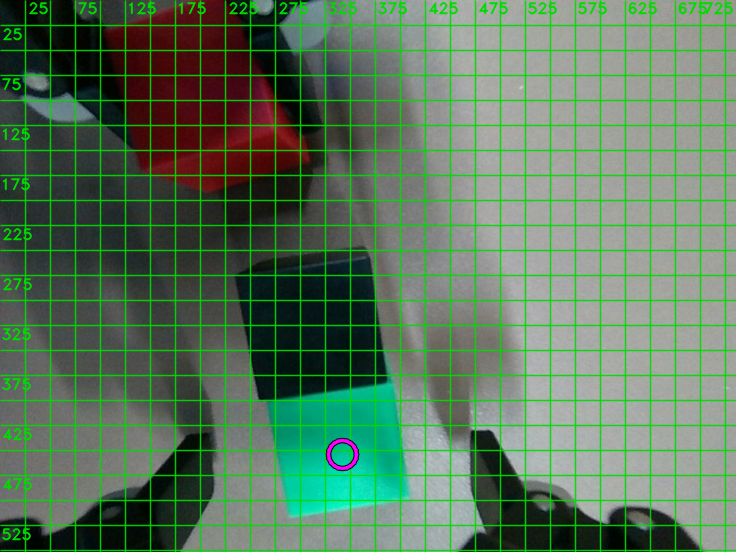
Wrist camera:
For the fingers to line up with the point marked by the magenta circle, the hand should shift 0.3 cm right.
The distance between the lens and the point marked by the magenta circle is 11.8 cm.
